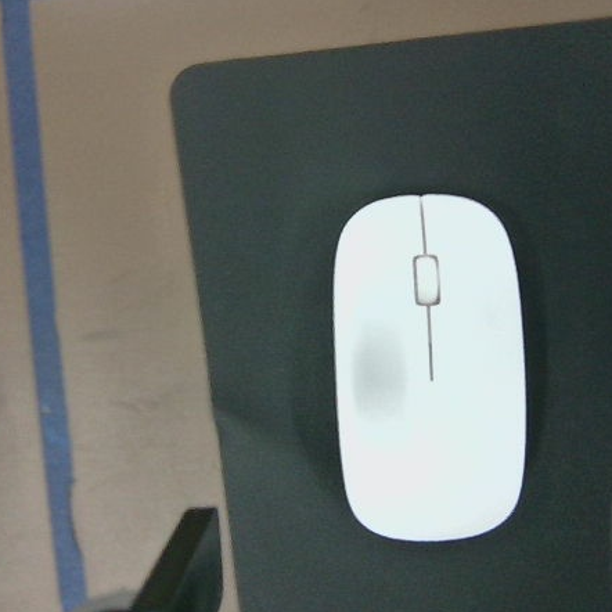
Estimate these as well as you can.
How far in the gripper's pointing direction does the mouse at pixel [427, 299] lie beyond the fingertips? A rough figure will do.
4 centimeters

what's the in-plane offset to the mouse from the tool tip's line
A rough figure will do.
right 1 centimeter; up 5 centimeters

